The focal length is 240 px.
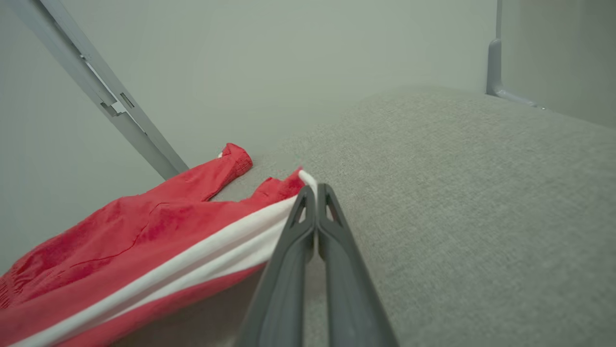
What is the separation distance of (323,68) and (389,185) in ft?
1.59

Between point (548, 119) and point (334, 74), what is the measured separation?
0.48m

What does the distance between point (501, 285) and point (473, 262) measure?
0.050ft

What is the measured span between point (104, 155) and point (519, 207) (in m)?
0.76

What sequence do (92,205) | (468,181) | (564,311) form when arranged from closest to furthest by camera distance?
(564,311) < (468,181) < (92,205)

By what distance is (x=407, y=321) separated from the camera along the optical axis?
0.12 metres

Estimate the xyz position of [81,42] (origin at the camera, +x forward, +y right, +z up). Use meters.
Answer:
(0.452, -0.458, 0.261)

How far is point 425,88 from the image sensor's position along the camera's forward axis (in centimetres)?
33.3

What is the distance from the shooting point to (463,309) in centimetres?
11.4

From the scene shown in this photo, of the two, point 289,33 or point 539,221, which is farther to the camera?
point 289,33

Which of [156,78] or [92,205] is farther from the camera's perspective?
[92,205]

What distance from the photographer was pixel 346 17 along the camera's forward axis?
21.72 inches

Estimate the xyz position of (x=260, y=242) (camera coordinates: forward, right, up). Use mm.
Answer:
(122, -25, -36)

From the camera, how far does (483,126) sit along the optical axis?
21.9 centimetres

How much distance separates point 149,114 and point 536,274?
0.68m

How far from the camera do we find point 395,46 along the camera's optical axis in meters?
0.61

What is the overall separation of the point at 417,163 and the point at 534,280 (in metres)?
0.11

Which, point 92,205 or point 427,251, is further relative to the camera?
point 92,205

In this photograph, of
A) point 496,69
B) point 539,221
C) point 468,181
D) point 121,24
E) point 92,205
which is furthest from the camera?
point 496,69

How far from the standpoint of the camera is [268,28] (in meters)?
0.52

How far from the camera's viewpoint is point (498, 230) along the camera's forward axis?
13.7cm

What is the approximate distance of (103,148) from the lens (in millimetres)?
561

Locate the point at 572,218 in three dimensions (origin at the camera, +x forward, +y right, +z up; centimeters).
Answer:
(12.8, 14.7, -2.6)
